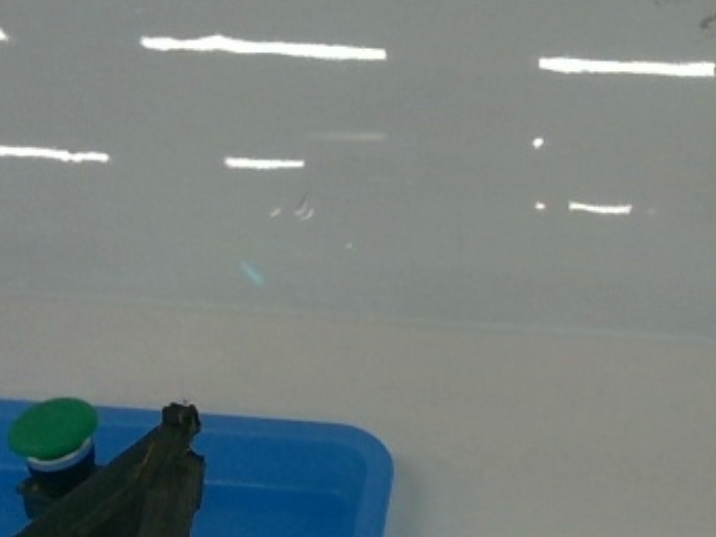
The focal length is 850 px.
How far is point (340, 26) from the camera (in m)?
0.585
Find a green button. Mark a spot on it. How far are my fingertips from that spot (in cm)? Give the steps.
Where the fingertips would meet: pixel (543, 460), depth: about 10.1 cm
Green button: pixel (51, 430), depth: about 38.2 cm
Forward = object depth - fingertip depth = 38.2 - 10.1 = 28.1 cm
Right of the fingertips: about -19.6 cm
Down from the fingertips: about 5.0 cm
Straight-line distance = sqrt(forward^2 + right^2 + down^2) = sqrt(28.1^2 + (-19.6)^2 + 5.0^2) = 34.6 cm
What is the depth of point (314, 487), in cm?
45.4
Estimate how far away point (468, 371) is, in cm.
55.9
